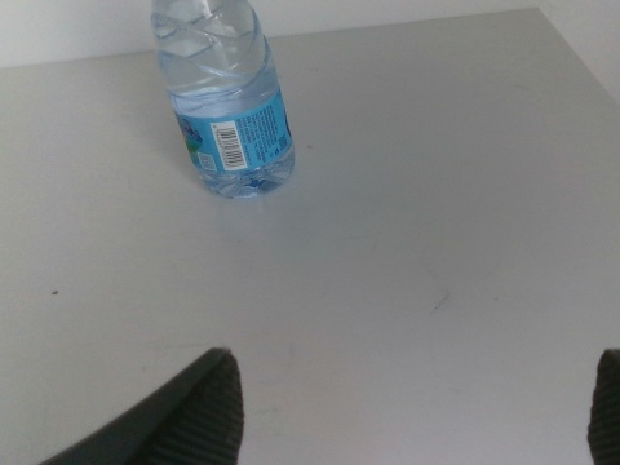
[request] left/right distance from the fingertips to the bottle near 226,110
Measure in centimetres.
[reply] left by 10.1 cm
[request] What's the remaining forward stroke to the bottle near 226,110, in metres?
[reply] 0.244 m
